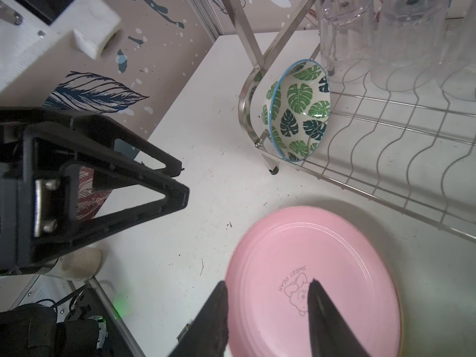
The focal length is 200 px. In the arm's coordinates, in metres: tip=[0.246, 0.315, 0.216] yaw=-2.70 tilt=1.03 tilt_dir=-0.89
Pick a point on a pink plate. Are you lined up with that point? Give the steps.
Pink plate: at (302, 244)
Where the gripper would land, going straight down: (323, 293)
Error right in the picture ≈ -0.017 m
Error up in the picture ≈ 0.055 m
Picture right, in the arm's axes = (cos(yaw), sin(yaw)) = (cos(-2.70), sin(-2.70)) = (-0.904, -0.427)
Picture up, in the arm's axes = (-sin(yaw), cos(yaw)) = (0.427, -0.904)
Move = error right * picture right + error up * picture up = -0.017 * (-0.904, -0.427) + 0.055 * (0.427, -0.904) = (0.039, -0.042) m
Target = tip + move = (0.246, 0.315) + (0.039, -0.042) = (0.285, 0.273) m
Length of the move = sqrt(0.039^2 + (-0.042)^2) = 0.057 m
Lined up (within 0.02 m)? 0.057 >= 0.02, so no
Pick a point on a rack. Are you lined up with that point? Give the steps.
Rack: at (405, 148)
Where the gripper would land, going straight down: (323, 293)
Error right in the picture ≈ 0.143 m
Error up in the picture ≈ 0.174 m
Picture right, in the arm's axes = (cos(yaw), sin(yaw)) = (cos(-2.70), sin(-2.70)) = (-0.904, -0.427)
Picture up, in the arm's axes = (-sin(yaw), cos(yaw)) = (0.427, -0.904)
Move = error right * picture right + error up * picture up = 0.143 * (-0.904, -0.427) + 0.174 * (0.427, -0.904) = (-0.055, -0.218) m
Target = tip + move = (0.246, 0.315) + (-0.055, -0.218) = (0.191, 0.097) m
Length of the move = sqrt((-0.055)^2 + (-0.218)^2) = 0.225 m
Lined up (within 0.02 m)? 0.225 >= 0.02, so no
